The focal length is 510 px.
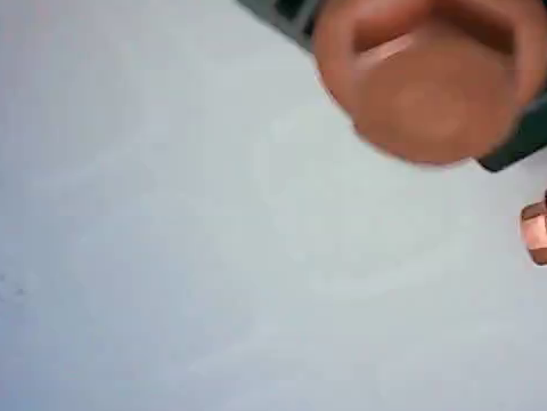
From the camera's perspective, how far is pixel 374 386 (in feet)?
0.90

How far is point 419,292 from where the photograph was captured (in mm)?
292

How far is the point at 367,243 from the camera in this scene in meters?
0.30

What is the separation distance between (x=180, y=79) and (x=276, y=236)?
11.5cm

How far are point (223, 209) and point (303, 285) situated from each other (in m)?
0.06

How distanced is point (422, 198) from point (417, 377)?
0.10 m

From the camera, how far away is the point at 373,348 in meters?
0.28

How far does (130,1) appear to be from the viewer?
0.33 metres

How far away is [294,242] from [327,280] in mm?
29

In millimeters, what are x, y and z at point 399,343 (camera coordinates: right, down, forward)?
(69, 75, 282)

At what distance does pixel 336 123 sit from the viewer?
0.32m

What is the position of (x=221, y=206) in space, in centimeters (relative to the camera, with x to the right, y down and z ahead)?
(-3.0, 0.0, 30.2)

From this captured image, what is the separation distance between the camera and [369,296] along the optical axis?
11.38 inches

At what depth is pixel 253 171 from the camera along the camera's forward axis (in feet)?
1.02

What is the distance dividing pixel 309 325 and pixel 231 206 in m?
0.08

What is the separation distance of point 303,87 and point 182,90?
76 mm

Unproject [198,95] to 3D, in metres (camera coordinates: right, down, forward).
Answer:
(-0.046, -0.068, 0.319)

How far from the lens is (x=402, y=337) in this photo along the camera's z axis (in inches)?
11.16
